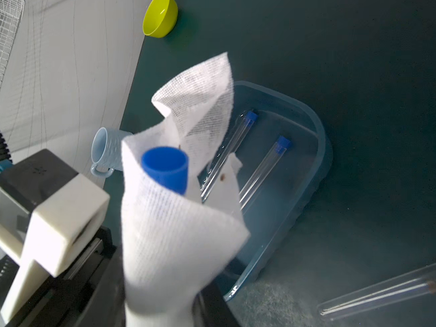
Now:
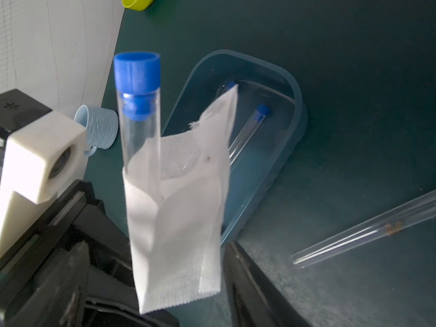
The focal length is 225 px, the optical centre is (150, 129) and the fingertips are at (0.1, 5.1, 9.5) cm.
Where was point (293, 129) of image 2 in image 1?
[316, 168]
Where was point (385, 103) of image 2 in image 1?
[419, 143]
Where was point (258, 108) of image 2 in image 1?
[278, 140]
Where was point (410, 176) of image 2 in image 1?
out of view
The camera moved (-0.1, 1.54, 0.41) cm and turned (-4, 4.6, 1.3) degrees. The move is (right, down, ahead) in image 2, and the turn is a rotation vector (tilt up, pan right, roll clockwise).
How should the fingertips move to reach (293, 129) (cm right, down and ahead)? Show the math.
Same point in image 1: (316, 168)
Lens distortion: small, but non-square pixels can throw off triangulation
Estimated depth ≈ 21.4 cm
Right of the camera = (x - centre x) · depth / focal length = (293 - 150) · 21.4 / 225 = 13.6 cm
Down from the camera = (y - centre y) · depth / focal length = (129 - 129) · 21.4 / 225 = 0.0 cm
From the fingertips = (right, down, depth) - fingertips = (13.6, 0.0, 21.4) - (0.1, 5.1, 9.5) = (13.5, -5.1, 11.9) cm
Between the fingers? no
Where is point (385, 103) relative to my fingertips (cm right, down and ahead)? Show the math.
Same point in image 1: (419, 143)
Lens distortion: small, but non-square pixels can throw off triangulation
Estimated depth ≈ 21.8 cm
Right of the camera ≈ 22.8 cm
Down from the camera ≈ -2.3 cm
From the fingertips = (right, down, depth) - fingertips = (22.8, -2.3, 21.8) - (0.1, 5.1, 9.5) = (22.7, -7.4, 12.3) cm
Between the fingers? no
